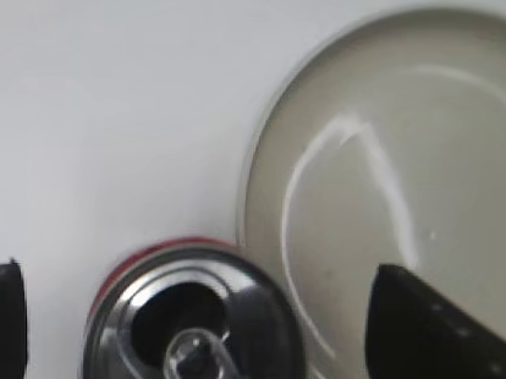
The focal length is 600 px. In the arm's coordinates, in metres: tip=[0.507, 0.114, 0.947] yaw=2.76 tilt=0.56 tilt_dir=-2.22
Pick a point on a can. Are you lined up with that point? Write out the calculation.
Can: at (192, 369)
Going straight down, the gripper lands at: (165, 298)
Gap right in the image ≈ 0.006 m
Gap up in the image ≈ -0.017 m
Image right, in the arm's axes = (cos(yaw), sin(yaw)) = (cos(2.76), sin(2.76)) = (-0.928, 0.372)
Image up, in the arm's axes = (-sin(yaw), cos(yaw)) = (-0.372, -0.928)
Move = gap right · image right + gap up · image up = 0.006 · (-0.928, 0.372) + (-0.017) · (-0.372, -0.928) = (0.001, 0.018) m
Goal = tip + move = (0.507, 0.114) + (0.001, 0.018) = (0.508, 0.132) m
Length of the move = √(0.001² + 0.018²) = 0.018 m
Lined up (within 0.02 m)? 0.018 < 0.02, so yes
